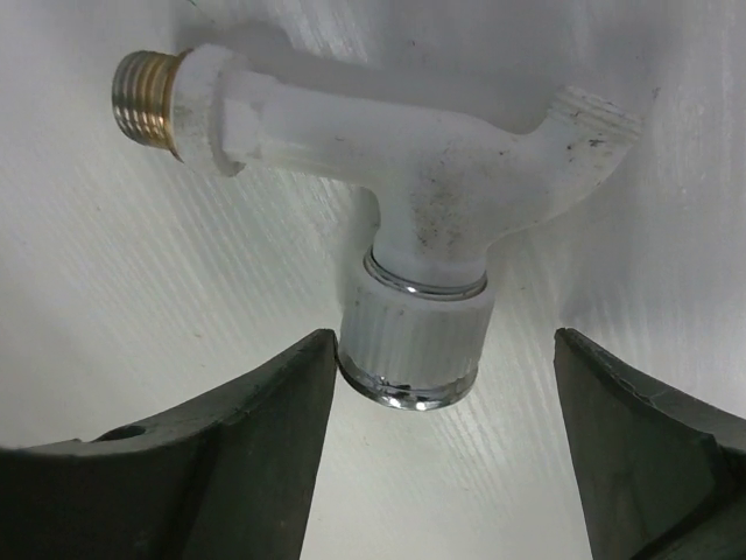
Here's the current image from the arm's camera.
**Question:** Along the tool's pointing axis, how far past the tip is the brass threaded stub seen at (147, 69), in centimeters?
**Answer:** 1.9 centimeters in the pointing direction.

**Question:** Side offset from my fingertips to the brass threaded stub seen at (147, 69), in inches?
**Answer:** 2.4 inches left, more or less.

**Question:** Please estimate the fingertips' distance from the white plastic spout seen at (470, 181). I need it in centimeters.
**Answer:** 6.0 centimeters.

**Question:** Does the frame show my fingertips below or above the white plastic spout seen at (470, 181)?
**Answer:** In the frame, the fingertips are below the white plastic spout seen at (470, 181).

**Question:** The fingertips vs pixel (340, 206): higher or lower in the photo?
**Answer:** In the photo, the fingertips appear lower than pixel (340, 206).

